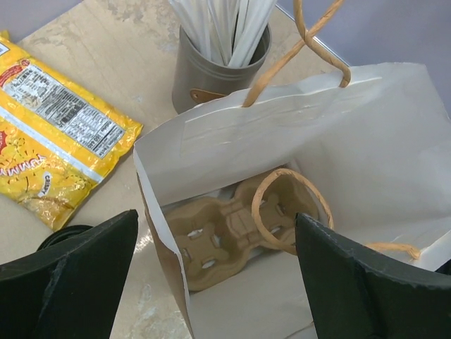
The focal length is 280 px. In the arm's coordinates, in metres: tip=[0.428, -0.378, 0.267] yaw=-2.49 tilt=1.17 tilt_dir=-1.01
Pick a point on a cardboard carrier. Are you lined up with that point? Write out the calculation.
Cardboard carrier: at (225, 229)
Going straight down, the gripper lands at: (183, 245)
Error right in the picture ≈ 0.051 m
Error up in the picture ≈ 0.019 m
Picture right, in the arm's axes = (cos(yaw), sin(yaw)) = (cos(-2.49), sin(-2.49)) = (-0.795, -0.606)
Picture up, in the arm's axes = (-sin(yaw), cos(yaw)) = (0.606, -0.795)
Move = error right * picture right + error up * picture up = 0.051 * (-0.795, -0.606) + 0.019 * (0.606, -0.795) = (-0.029, -0.046) m
New position = tip + move = (0.428, -0.378) + (-0.029, -0.046) = (0.399, -0.424) m
Distance to move = sqrt((-0.029)^2 + (-0.046)^2) = 0.054 m
Lined up (within 0.02 m)? 0.054 >= 0.02, so no
